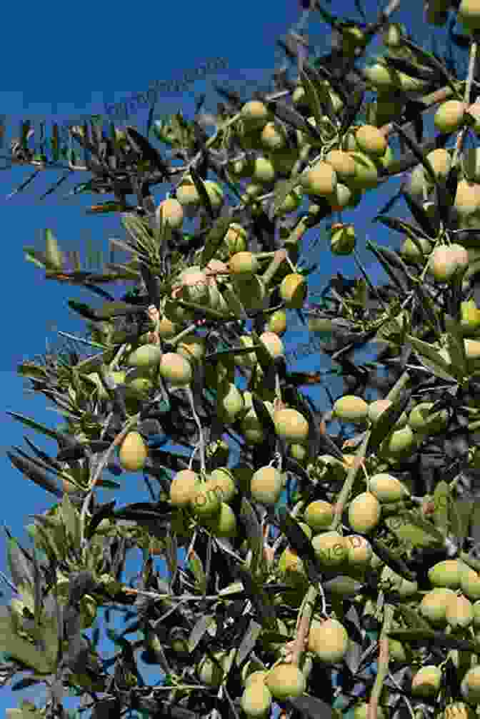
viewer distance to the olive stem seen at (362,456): 86.1 cm
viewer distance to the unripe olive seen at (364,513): 83.8 cm
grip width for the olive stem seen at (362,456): 0.4 cm
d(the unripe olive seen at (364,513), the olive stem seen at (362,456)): 3.5 cm
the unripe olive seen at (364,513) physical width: 1.6 cm
